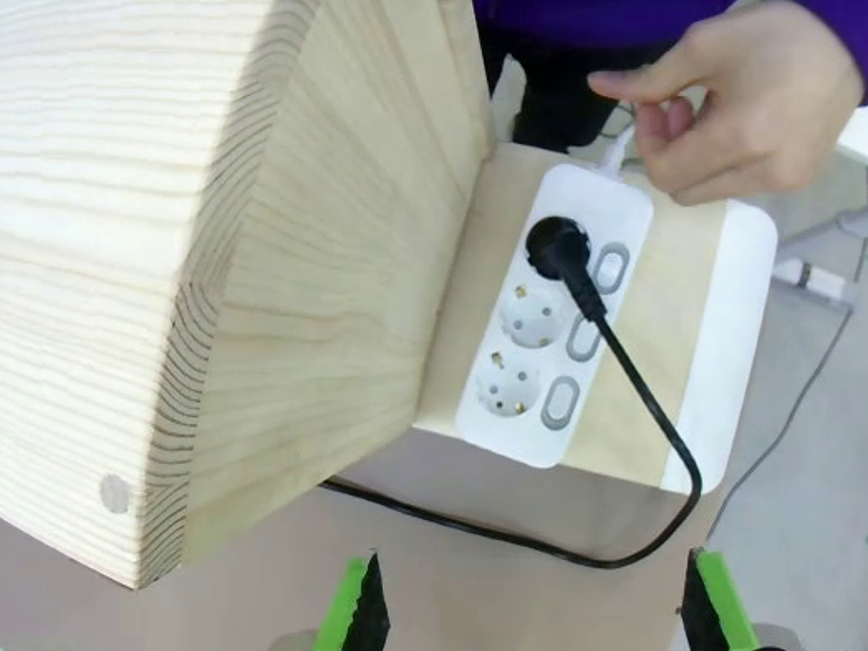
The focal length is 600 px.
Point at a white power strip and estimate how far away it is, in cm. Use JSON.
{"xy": [535, 363], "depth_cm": 34.4}
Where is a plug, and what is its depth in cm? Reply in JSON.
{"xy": [557, 242], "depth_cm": 31.5}
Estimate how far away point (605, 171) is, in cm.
34.1
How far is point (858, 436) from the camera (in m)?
1.360
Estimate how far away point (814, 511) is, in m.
1.375
